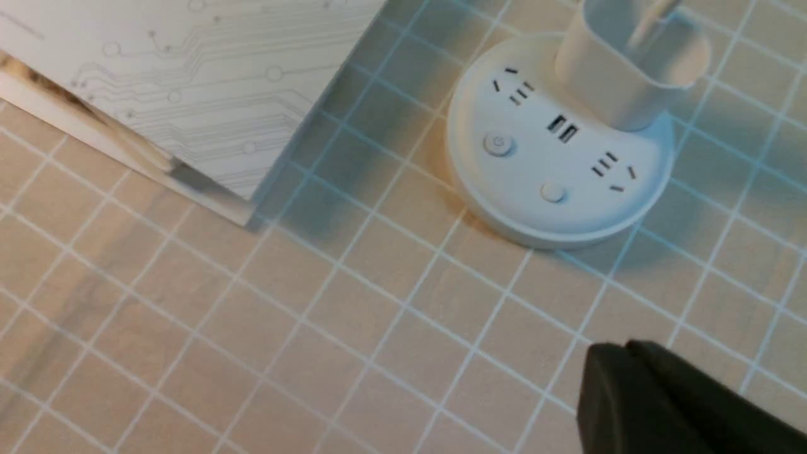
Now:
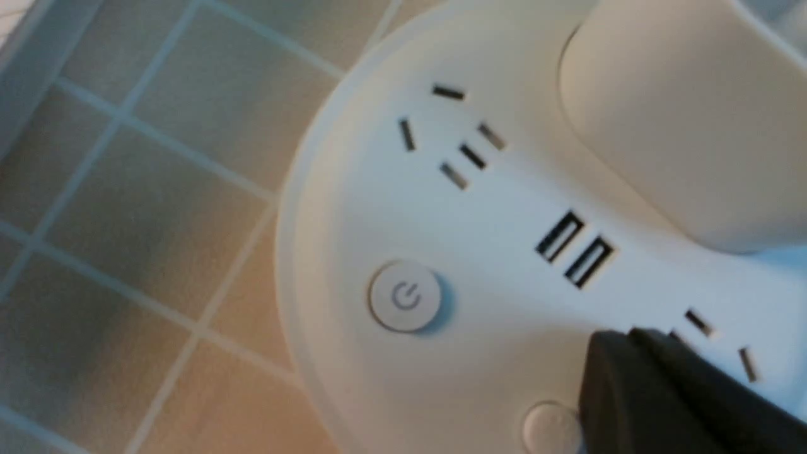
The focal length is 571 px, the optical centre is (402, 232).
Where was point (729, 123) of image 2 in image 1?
[608, 70]
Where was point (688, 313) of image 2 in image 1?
[607, 153]
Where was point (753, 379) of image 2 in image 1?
[633, 178]
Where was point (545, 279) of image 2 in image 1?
[551, 139]
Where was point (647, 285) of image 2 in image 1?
[591, 143]
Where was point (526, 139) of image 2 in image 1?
[545, 85]
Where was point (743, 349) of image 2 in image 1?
[629, 167]
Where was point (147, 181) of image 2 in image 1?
[385, 103]
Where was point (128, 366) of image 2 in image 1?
[376, 175]
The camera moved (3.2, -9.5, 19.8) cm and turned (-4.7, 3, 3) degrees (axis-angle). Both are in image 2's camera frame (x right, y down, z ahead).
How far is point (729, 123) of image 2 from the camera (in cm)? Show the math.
Same point in image 1: (608, 70)
Lens distortion: small
Corrected for the turn = (608, 70) rotated by (4.7, -3, -3) degrees = (570, 11)
Shift in x = 570 − 729 = -159 px
Pixels from centre = 570 − 402 = 168 px
Depth = (focal length × move right − pixels from centre × move ahead) ÷ shift = (571 × 3.2 − 168 × 19.8) ÷ (-159) = (1827.2 − 3326.4) ÷ (-159) = -1499.2 ÷ (-159) = 9.4 cm
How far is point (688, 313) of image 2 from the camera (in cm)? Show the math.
Same point in image 1: (607, 153)
Lens distortion: small
Corrected for the turn = (607, 153) rotated by (4.7, -3, -3) degrees = (571, 96)
Shift in y = 96 − 313 = -217 px
Pixels from centre = 96 − 232 = -136 px
Depth = (focal length × move down − pixels from centre × move ahead) ÷ shift = (571 × (-9.5) − (-136) × 19.8) ÷ (-217) = (-5424.5 − (-2692.8)) ÷ (-217) = -2731.7 ÷ (-217) = 12.6 cm
